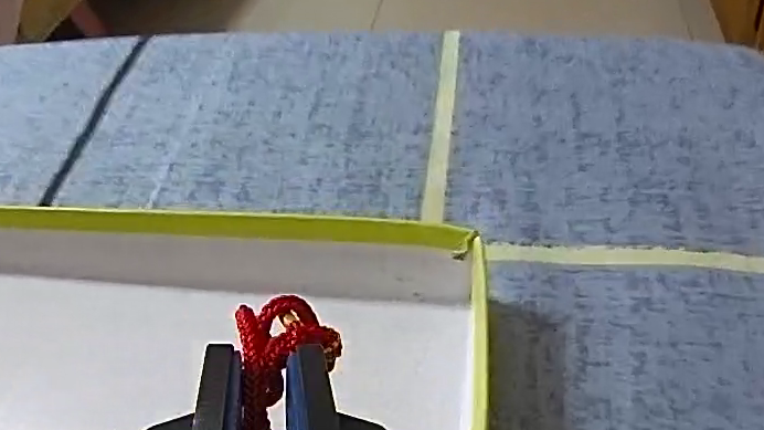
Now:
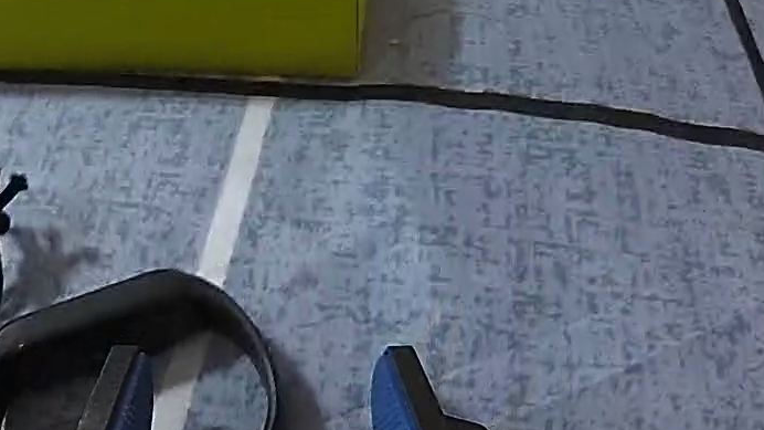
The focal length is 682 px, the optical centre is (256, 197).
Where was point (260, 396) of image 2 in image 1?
out of view
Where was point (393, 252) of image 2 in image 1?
out of view
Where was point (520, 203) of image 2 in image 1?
out of view
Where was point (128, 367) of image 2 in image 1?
on the gripper
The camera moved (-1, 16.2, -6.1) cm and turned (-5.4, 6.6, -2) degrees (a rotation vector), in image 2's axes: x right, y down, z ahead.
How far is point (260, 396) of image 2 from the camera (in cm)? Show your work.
Match in image 1: out of view, so can't triangulate
Depth by eye ≈ 13.5 cm
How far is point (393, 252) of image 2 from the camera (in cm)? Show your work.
Match in image 1: out of view, so can't triangulate
Depth by eye ≈ 15.1 cm
